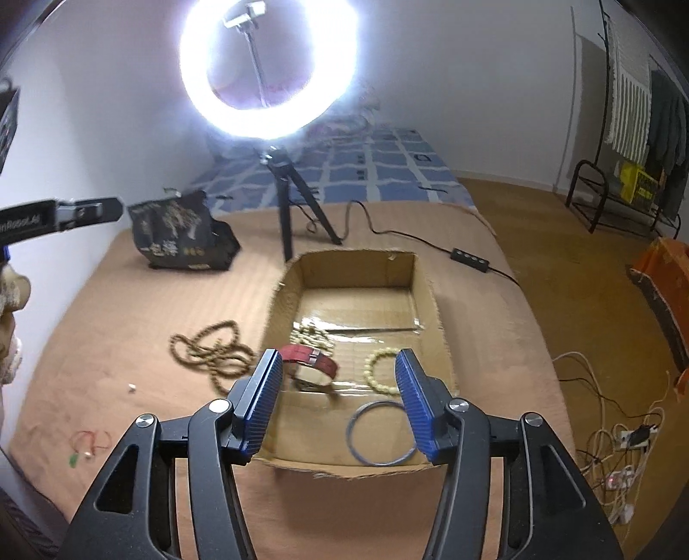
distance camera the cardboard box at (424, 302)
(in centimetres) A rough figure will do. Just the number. 30
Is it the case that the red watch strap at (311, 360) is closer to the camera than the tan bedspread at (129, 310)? Yes
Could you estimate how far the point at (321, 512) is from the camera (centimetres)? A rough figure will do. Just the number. 18
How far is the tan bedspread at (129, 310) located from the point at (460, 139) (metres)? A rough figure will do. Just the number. 1.77
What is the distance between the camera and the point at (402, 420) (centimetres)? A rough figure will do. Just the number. 24
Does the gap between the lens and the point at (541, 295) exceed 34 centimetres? Yes
